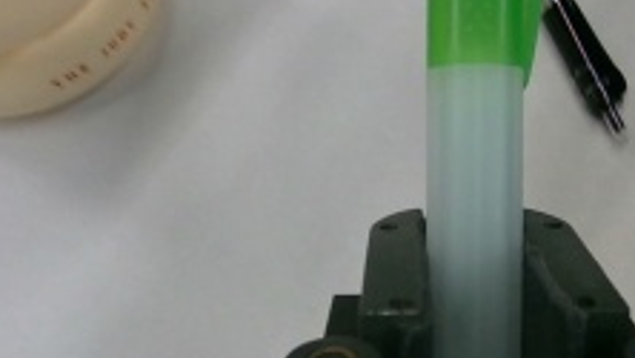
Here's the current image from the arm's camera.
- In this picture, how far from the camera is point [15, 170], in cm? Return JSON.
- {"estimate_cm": 21.9}
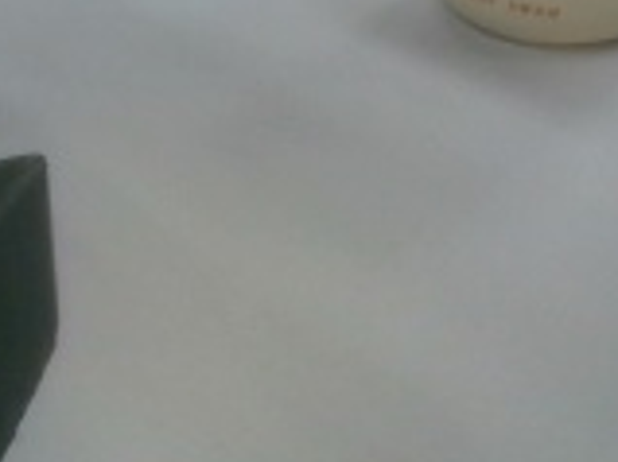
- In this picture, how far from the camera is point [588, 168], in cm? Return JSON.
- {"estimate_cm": 26.7}
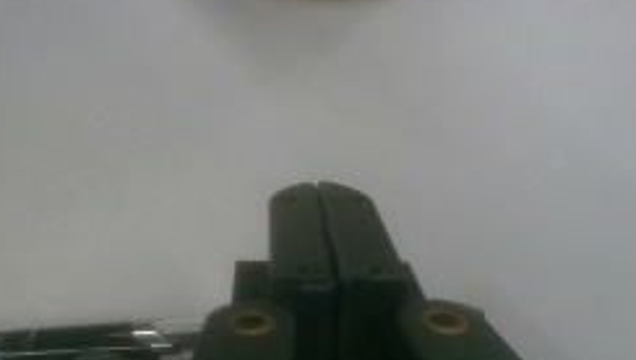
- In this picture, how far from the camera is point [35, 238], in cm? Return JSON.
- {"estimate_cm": 16.3}
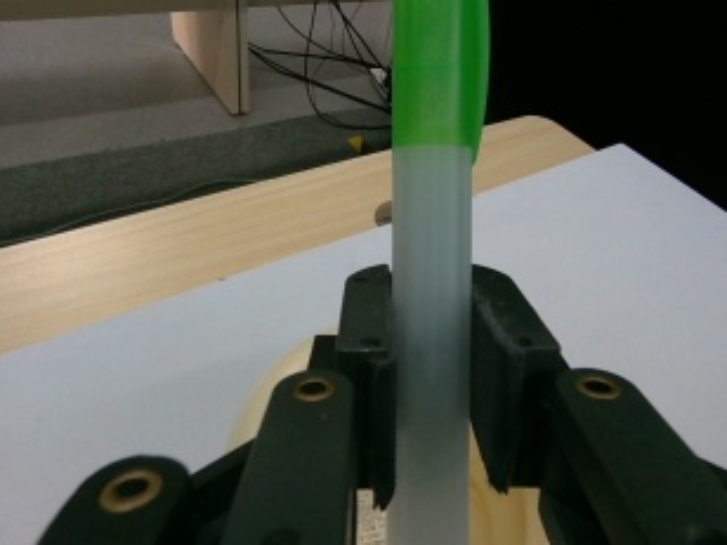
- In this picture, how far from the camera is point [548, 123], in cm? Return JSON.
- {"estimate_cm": 52.6}
